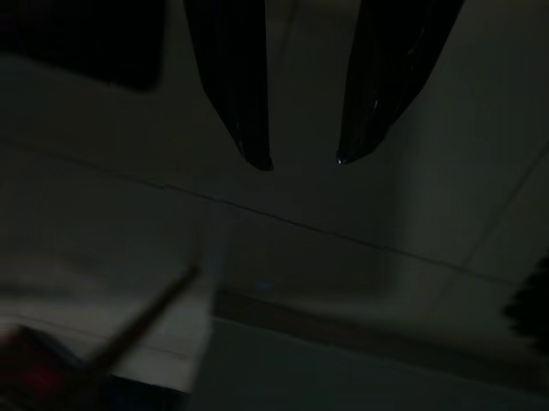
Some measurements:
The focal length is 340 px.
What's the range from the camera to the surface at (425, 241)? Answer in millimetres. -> Approx. 849 millimetres
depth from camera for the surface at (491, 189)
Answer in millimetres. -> Approx. 804 millimetres
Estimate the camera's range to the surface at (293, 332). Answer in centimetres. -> Approx. 88.6 centimetres
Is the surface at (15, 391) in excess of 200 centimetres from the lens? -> No
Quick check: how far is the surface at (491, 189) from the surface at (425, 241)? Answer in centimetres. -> Approx. 19.0 centimetres
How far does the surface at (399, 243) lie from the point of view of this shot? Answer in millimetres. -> Approx. 854 millimetres
